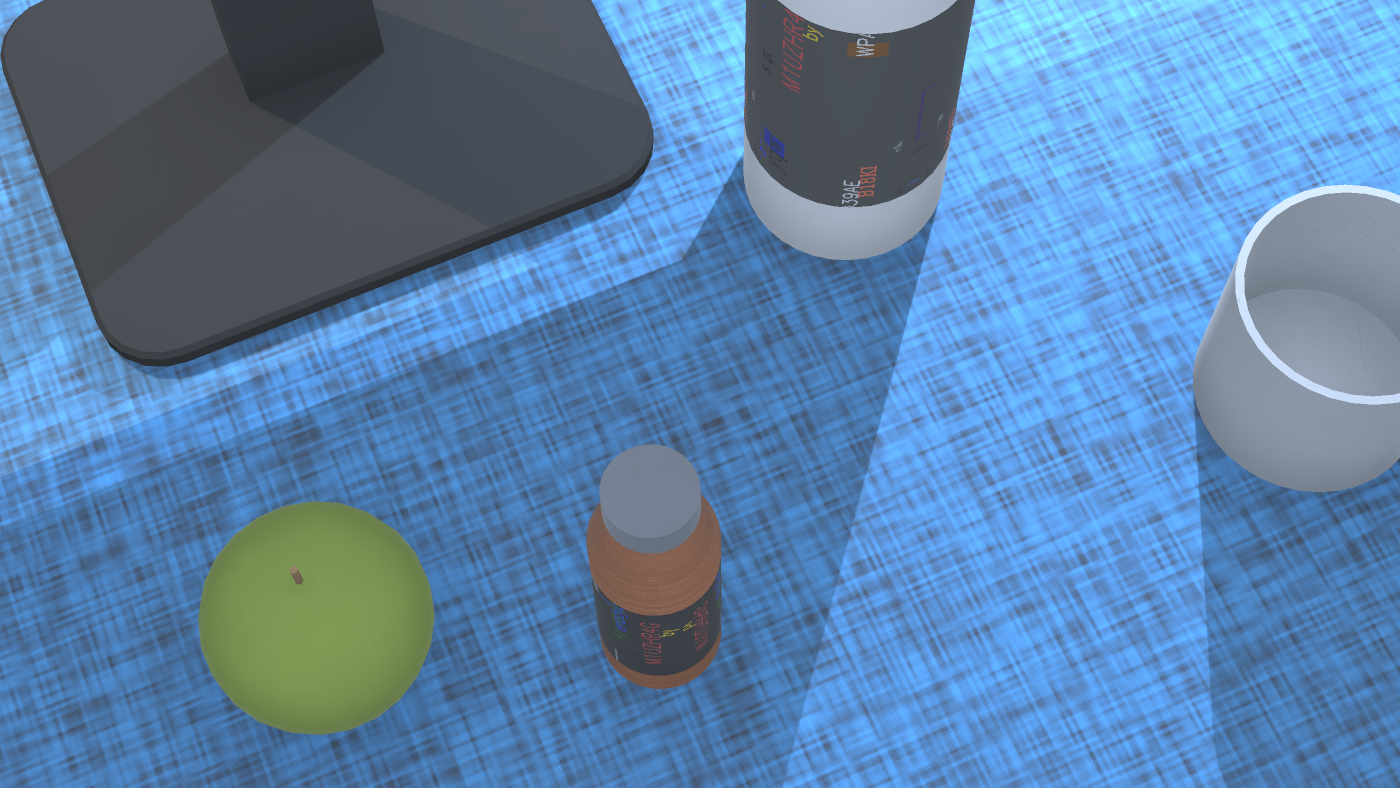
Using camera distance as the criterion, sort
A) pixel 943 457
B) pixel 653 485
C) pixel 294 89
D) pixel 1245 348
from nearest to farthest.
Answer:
pixel 653 485 → pixel 1245 348 → pixel 943 457 → pixel 294 89

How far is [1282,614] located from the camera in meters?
0.789

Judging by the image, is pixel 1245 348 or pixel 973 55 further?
pixel 973 55

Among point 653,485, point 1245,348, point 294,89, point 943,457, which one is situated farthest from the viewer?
point 294,89

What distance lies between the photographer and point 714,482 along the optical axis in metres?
0.812

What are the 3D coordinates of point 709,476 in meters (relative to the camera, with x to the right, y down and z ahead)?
(0.003, 0.030, 0.813)

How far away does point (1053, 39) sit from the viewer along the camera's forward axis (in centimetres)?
88.9

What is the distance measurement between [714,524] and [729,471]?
0.111 metres

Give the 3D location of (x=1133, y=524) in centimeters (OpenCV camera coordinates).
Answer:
(15.3, 4.6, 80.4)

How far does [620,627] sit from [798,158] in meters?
0.179

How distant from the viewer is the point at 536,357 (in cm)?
83.4

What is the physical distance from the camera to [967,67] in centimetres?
88.4

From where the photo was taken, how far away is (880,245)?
0.843m

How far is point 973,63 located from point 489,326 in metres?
0.216

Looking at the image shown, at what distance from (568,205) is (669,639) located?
194mm

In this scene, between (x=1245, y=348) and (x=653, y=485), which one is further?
(x=1245, y=348)

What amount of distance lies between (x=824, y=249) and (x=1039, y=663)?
0.174 metres

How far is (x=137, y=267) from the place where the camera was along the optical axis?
33.05 inches

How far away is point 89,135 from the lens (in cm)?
86.3

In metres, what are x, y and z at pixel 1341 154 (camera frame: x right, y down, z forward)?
(0.244, -0.091, 0.866)

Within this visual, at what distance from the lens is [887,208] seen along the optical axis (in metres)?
0.819

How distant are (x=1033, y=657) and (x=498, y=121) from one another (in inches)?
11.20
